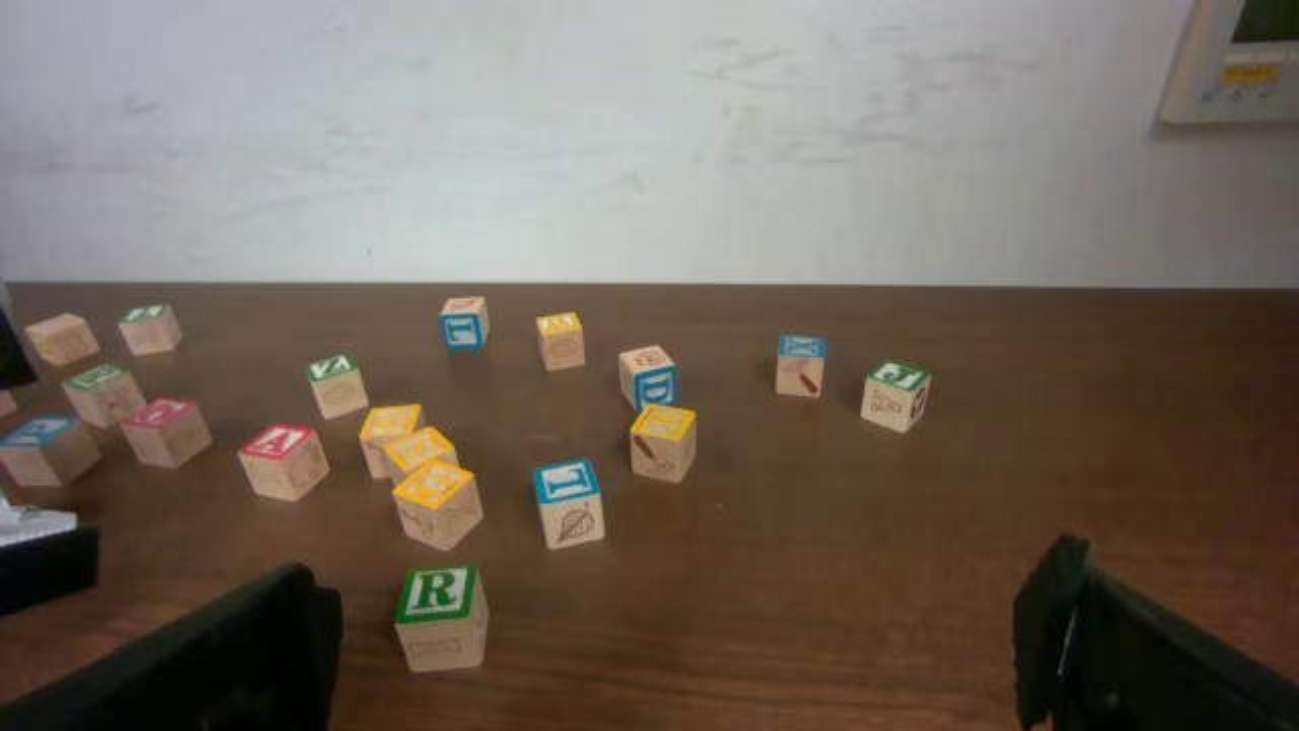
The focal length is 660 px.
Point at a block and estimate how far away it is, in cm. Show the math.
Position in the image: (443, 600)
Endpoints: (438, 569), (446, 668)
Size in pixels = √((446 - 438)² + (668 - 569)²) = 99 px
Physical size ≈ 4.1 cm
Distance from the camera = focal length × physical size / size in pixels = 660 × 4.1 / 99 = 27.3 cm
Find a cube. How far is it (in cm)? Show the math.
Position in the image: (565, 480)
Endpoints: (563, 464), (577, 542)
Size in pixels = √((577 - 563)² + (542 - 464)²) = 79 px
Physical size ≈ 4.0 cm
Distance from the camera = focal length × physical size / size in pixels = 660 × 4.0 / 79 = 33.4 cm
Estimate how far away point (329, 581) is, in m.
0.324
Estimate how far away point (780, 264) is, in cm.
62.4
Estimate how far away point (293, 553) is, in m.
0.341
